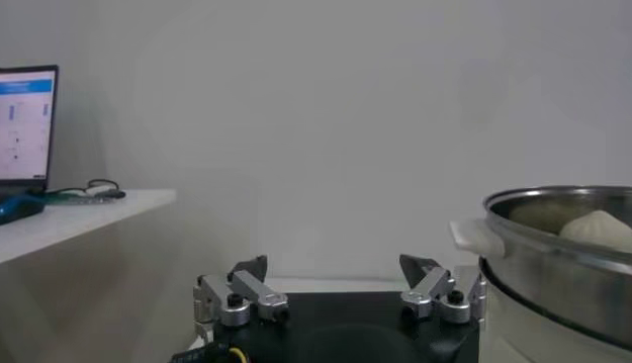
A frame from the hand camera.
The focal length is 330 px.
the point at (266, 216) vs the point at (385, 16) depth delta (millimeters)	101
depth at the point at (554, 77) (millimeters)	582
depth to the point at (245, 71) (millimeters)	674
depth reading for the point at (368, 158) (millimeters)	659
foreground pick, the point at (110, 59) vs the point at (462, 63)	point at (462, 63)
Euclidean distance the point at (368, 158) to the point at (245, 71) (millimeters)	305
